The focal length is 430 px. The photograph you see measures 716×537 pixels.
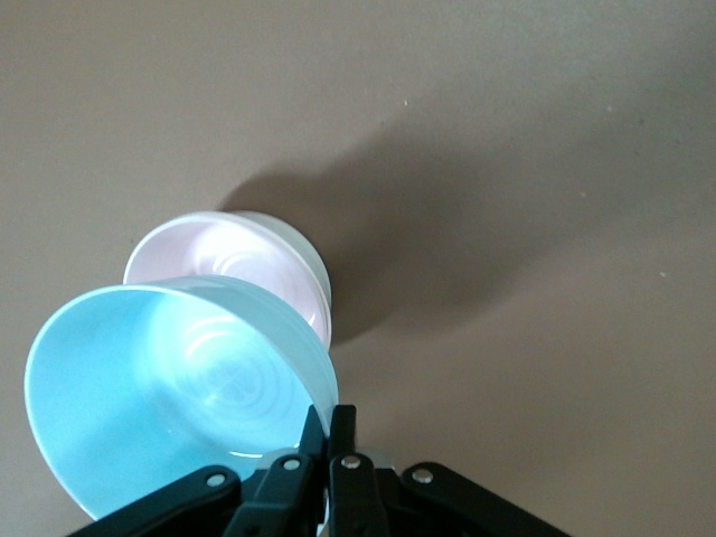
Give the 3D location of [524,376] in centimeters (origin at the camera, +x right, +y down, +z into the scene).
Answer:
(10.2, 6.6, 26.9)

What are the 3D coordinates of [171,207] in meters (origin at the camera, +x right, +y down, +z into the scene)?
(-0.118, -0.039, 0.269)

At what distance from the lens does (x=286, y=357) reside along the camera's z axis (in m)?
0.14

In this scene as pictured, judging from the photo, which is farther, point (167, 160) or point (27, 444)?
point (27, 444)

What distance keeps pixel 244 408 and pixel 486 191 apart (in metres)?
0.16

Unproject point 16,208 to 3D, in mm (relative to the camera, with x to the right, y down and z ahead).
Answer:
(-235, -42, 292)

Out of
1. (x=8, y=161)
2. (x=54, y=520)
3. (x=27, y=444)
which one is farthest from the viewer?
(x=54, y=520)

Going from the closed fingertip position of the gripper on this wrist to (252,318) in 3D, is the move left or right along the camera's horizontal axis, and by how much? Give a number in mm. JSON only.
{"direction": "left", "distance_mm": 25}

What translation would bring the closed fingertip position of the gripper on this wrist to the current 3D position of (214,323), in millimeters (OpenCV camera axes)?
(-54, -36, 27)

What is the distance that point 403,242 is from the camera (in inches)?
9.86

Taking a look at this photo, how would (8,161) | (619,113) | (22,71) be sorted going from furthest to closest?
(8,161), (22,71), (619,113)

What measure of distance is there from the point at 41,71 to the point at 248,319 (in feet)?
0.75

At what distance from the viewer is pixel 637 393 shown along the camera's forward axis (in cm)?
25.9

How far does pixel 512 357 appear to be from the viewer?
0.871 feet

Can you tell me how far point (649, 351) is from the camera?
247 mm

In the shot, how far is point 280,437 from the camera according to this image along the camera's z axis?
7.89 inches

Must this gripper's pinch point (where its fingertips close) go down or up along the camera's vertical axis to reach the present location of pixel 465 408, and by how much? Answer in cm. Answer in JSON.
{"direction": "down", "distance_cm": 3.2}

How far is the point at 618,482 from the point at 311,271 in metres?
0.25

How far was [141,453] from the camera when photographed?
0.18 meters

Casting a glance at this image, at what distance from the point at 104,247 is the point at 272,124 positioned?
0.15m

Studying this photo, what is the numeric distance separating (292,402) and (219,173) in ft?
0.46

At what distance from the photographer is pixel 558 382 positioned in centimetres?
26.6

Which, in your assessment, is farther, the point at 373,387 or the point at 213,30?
the point at 373,387

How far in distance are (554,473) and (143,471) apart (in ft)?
0.84

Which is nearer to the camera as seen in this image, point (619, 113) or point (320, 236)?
point (619, 113)

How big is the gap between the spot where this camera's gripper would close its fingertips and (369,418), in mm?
150

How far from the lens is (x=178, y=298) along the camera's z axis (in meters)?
0.19
